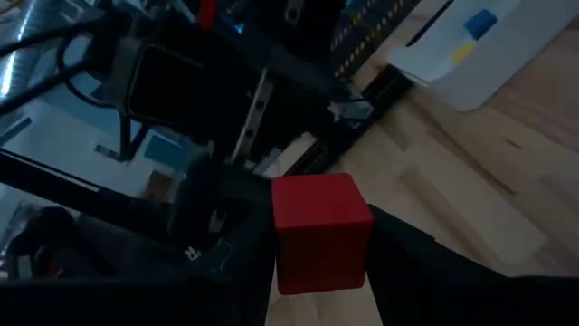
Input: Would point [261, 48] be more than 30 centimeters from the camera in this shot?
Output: nope
